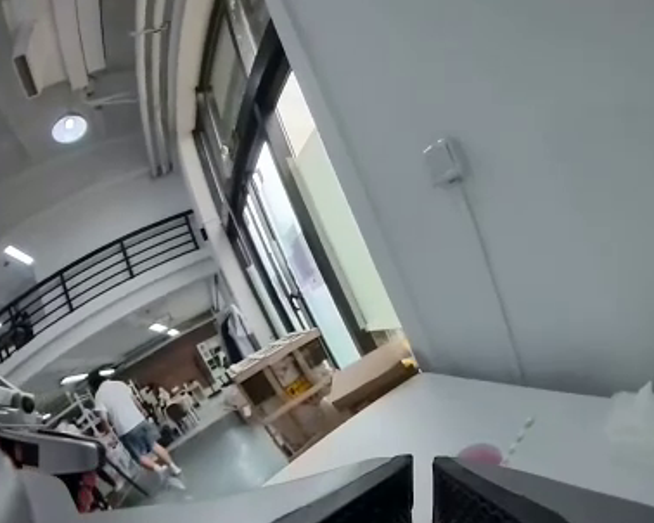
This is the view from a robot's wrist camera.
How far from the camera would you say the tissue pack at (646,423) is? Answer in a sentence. The tissue pack at (646,423) has a depth from the camera of 0.102 meters.
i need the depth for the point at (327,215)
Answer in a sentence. Relative to the camera, the point at (327,215) sits at a depth of 1.674 meters.
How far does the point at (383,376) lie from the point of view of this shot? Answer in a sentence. The estimated depth of the point at (383,376) from the camera is 0.712 meters.
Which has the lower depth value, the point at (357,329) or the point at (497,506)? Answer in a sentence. The point at (357,329) and the point at (497,506) differ in depth, and the closer of them is the point at (497,506).
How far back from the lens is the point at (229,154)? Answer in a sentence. Measured from the camera, the point at (229,154) is 2.628 meters away.
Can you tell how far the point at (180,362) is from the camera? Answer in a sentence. From the viewpoint of this photo, the point at (180,362) is 4.766 meters away.
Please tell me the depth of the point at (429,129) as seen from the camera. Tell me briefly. The point at (429,129) is at a depth of 0.538 meters.
